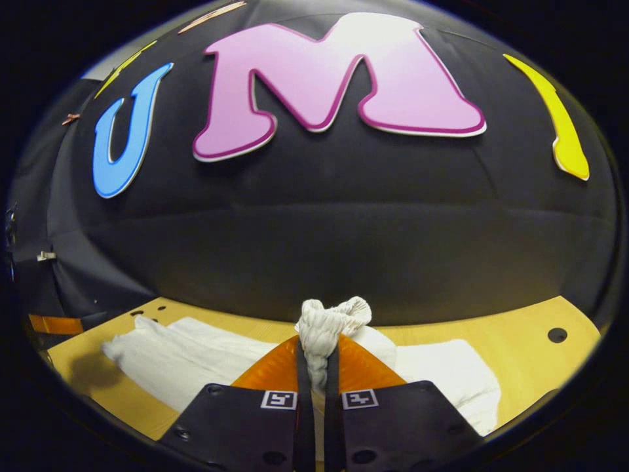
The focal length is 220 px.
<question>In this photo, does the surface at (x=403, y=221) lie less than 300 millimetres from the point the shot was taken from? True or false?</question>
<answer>false</answer>
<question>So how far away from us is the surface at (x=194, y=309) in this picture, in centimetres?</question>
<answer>Roughly 72.7 centimetres from the viewpoint.</answer>
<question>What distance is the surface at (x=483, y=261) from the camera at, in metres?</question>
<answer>It's 0.353 metres away.</answer>
